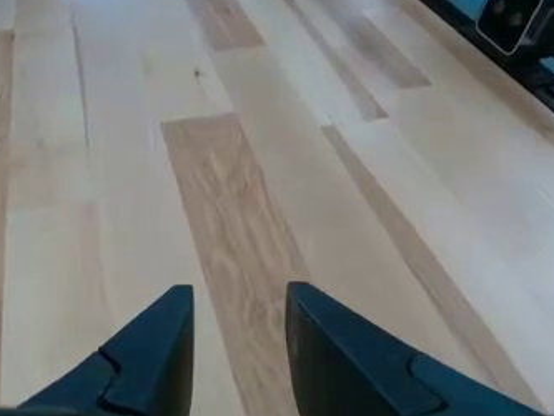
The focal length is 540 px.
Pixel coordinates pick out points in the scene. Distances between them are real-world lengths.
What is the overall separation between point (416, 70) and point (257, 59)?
106 millimetres

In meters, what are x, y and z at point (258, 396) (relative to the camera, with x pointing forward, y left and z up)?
(0.200, 0.007, -0.070)

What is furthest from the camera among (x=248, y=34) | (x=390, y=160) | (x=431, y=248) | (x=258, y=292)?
(x=248, y=34)

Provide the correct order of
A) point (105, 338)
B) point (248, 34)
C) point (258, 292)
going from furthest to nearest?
point (248, 34)
point (258, 292)
point (105, 338)

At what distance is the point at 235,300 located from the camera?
0.752 feet

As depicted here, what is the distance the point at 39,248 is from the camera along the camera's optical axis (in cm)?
23.6

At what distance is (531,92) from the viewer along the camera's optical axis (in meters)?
0.369

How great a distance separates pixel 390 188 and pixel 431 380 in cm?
22.5

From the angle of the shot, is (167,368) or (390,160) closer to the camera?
(167,368)

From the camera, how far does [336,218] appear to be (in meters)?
0.270

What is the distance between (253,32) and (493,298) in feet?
0.832

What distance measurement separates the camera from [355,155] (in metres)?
0.306

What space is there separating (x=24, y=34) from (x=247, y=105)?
185 millimetres

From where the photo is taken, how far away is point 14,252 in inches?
9.18

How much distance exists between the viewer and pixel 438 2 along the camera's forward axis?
17.71 inches

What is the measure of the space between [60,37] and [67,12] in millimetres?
41

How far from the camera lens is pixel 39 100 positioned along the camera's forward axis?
1.049ft

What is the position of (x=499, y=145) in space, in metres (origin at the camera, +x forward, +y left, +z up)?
(0.325, -0.123, 0.035)

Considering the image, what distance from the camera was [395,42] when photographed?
403 millimetres

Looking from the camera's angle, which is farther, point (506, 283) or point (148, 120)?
point (148, 120)

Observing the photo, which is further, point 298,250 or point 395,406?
point 298,250

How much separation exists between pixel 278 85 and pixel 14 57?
0.184 meters

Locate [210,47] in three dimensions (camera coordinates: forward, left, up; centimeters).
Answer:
(38.0, 4.8, 11.3)
